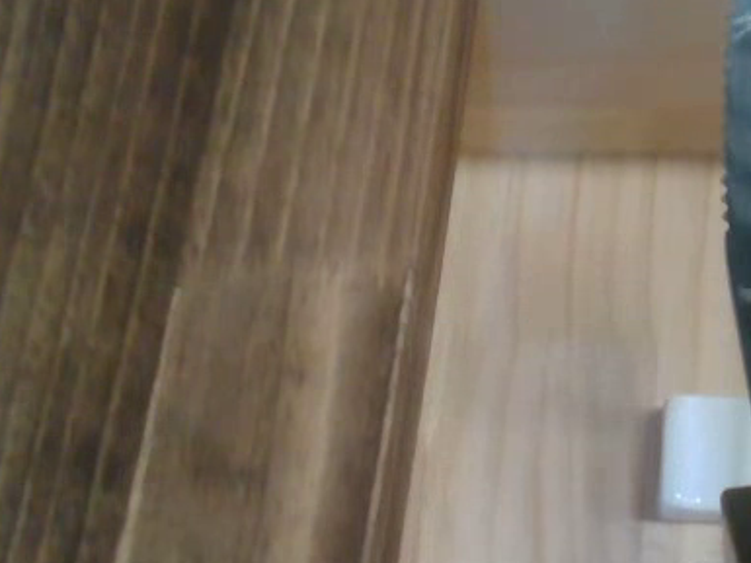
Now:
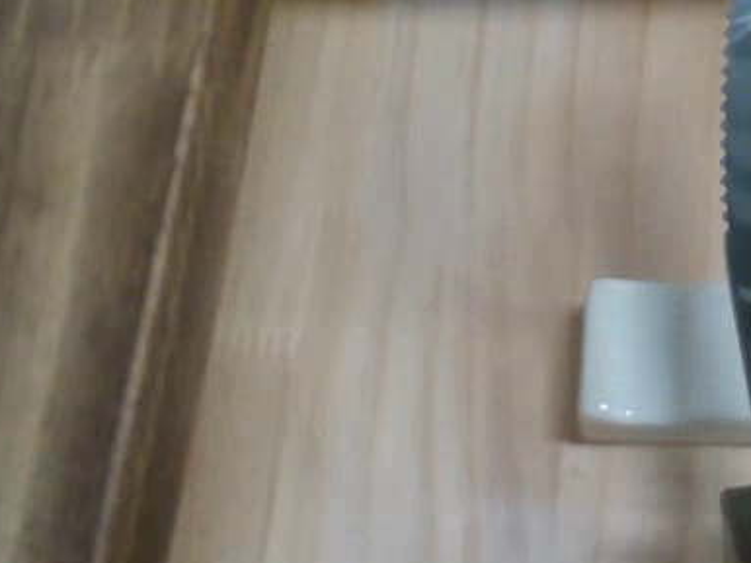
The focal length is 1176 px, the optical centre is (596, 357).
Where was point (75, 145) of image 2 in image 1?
[325, 336]
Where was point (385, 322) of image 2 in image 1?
[502, 420]
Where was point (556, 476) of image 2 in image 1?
[639, 547]
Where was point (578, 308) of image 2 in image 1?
[656, 415]
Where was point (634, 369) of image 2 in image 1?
[702, 467]
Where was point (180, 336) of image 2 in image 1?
[398, 471]
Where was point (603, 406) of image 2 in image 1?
[677, 494]
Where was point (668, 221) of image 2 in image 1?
[727, 342]
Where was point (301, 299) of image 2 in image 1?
[436, 400]
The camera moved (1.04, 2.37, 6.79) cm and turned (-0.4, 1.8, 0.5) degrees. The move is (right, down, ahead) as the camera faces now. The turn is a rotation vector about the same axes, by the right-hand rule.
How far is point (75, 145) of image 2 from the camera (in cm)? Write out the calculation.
Match in image 1: (325, 336)
Lens distortion: small
Without the rotation = (325, 336) rotated by (0.4, -1.8, -0.5) degrees = (286, 330)
Shift in x = 286 − 75 = 211 px
Pixels from centre = 286 − 596 = -310 px
Depth = (focal length × move right − pixels from centre × move ahead) / shift = (1176 × 1.04 − (-310) × 6.79) / 211 = (1223.04 − (-2104.9)) / 211 = 3327.94 / 211 = 15.8 cm
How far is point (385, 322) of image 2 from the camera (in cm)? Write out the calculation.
Match in image 1: (502, 420)
Lens distortion: small
Without the rotation = (502, 420) rotated by (0.4, -1.8, -0.5) degrees = (465, 413)
Shift in y = 413 − 322 = 91 px
Pixels from centre = 413 − 357 = 56 px
Depth = (focal length × move down − pixels from centre × move ahead) / shift = (1176 × 2.37 − 56 × 6.79) / 91 = (2787.12 − 380.24) / 91 = 2406.88 / 91 = 26.4 cm
